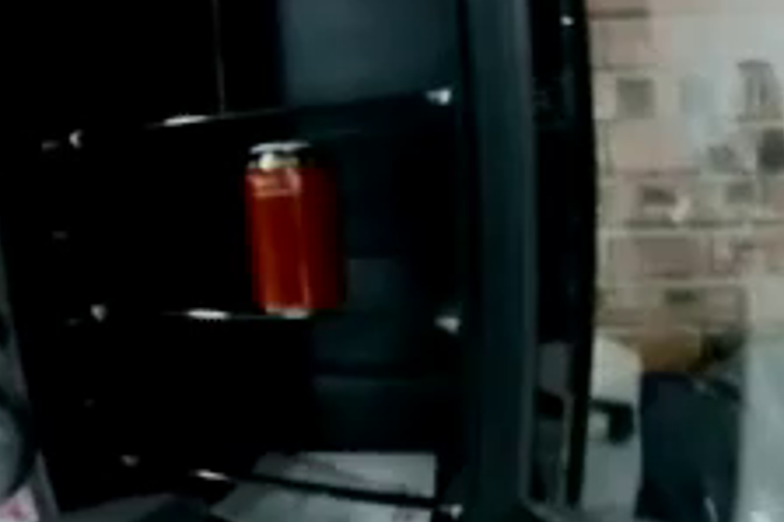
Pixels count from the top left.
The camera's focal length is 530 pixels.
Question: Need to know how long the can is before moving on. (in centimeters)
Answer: approximately 11.3 centimeters

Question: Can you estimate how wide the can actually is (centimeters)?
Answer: approximately 6.1 centimeters

